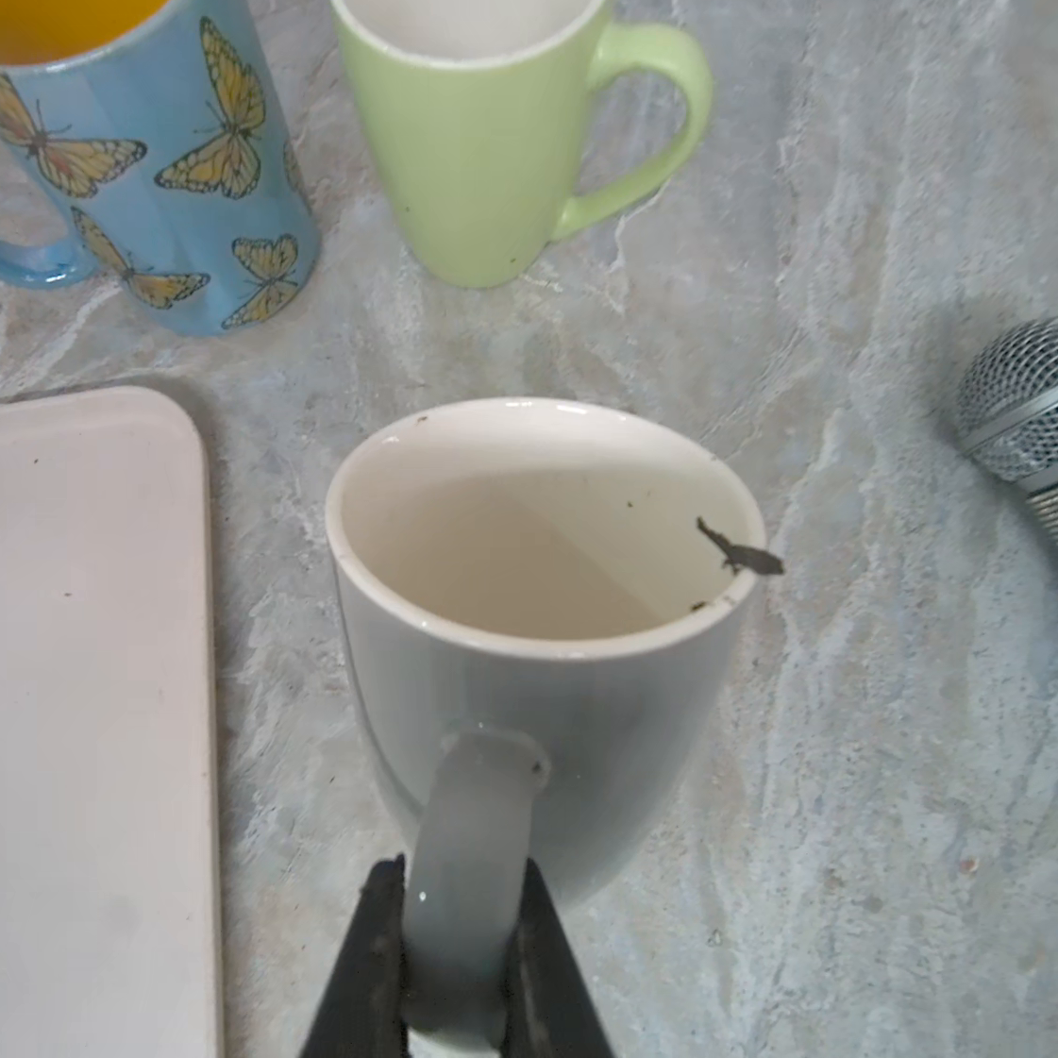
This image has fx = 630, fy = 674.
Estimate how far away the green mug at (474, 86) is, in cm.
18.5
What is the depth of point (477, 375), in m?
0.262
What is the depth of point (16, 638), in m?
0.239
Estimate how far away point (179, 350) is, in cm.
27.4
